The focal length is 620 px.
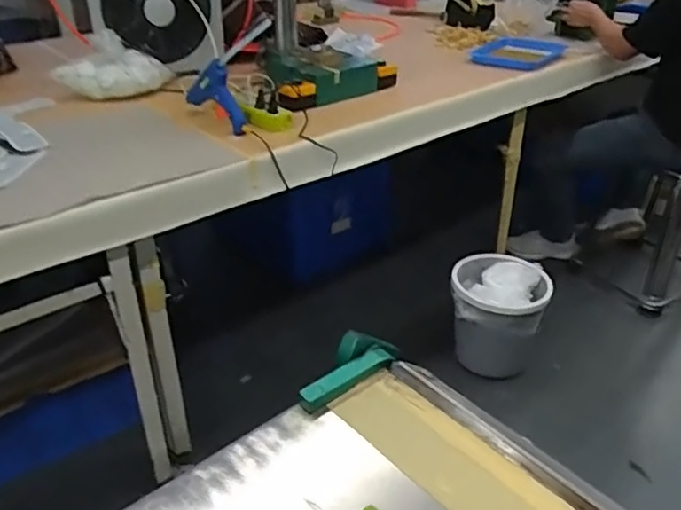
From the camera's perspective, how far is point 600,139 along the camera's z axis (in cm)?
214.3

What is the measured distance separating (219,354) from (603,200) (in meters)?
1.476

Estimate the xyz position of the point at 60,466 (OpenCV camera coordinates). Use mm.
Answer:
(-703, 533, 1551)

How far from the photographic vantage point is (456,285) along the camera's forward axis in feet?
5.691

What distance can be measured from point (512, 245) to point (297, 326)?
972 mm

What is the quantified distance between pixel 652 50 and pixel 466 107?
72.1cm

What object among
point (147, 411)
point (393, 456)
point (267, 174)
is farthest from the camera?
point (147, 411)

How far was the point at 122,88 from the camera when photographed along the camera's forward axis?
4.823 feet

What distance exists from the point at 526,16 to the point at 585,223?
2.548 feet

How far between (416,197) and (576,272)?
704 mm

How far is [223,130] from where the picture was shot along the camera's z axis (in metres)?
1.387

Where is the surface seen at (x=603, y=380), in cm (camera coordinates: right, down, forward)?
(76.9, 36.6, 180.0)

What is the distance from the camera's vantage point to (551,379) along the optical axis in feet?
5.637

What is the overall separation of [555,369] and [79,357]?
124.5 centimetres

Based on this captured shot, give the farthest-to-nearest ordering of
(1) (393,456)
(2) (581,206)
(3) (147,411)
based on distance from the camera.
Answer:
(2) (581,206), (3) (147,411), (1) (393,456)

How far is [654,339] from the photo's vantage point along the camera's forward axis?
2040 mm

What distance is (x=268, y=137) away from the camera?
1.343 meters

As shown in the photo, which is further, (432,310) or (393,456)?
(432,310)

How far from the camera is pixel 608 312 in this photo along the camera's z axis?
197.3 cm

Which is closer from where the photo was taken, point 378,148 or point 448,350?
point 378,148

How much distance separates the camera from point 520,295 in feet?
5.729

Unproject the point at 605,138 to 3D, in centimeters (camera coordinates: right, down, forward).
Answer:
(92.0, -40.4, 214.3)
